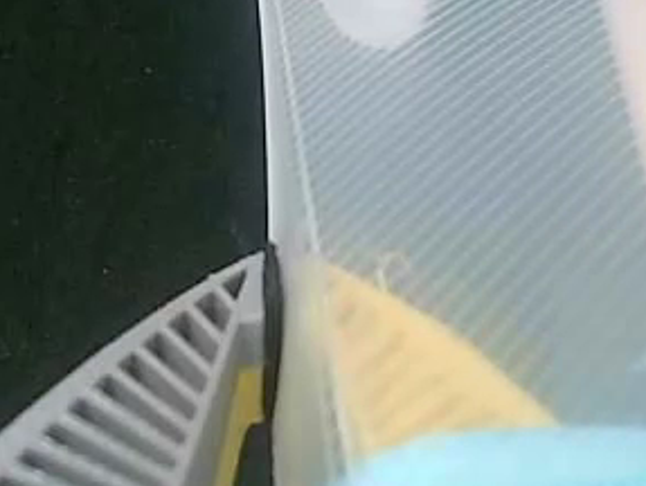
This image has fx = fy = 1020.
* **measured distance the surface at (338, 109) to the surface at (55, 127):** 6.7 centimeters
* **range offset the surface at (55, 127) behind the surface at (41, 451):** 14.0 centimeters
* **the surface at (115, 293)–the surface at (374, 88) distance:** 7.5 centimeters
